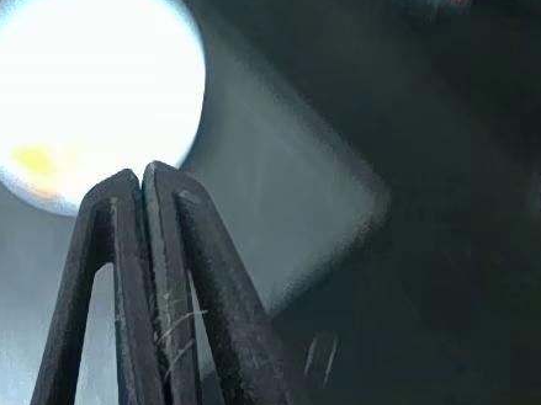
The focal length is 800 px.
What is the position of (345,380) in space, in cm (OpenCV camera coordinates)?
(3.7, 9.5, 43.8)

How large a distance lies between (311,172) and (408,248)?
0.067 meters

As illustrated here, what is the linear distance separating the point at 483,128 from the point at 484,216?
52 millimetres

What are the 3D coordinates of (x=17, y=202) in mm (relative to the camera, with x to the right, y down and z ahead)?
(-143, 0, 435)

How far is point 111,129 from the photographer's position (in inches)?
17.20

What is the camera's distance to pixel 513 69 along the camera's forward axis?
505 mm

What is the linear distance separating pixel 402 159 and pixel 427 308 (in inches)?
3.35

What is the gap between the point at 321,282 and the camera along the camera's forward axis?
45.2cm

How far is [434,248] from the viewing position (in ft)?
1.533

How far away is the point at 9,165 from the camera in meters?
0.416

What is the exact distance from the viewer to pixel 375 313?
452 mm

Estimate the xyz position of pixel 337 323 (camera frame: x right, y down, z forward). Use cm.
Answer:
(3.3, 6.6, 44.6)

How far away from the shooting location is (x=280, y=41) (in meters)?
0.491

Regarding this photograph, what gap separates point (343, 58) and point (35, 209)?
20.2cm

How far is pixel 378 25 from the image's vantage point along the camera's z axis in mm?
503

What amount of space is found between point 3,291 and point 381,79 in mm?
251

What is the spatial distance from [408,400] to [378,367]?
22mm

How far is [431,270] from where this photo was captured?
1.520 feet
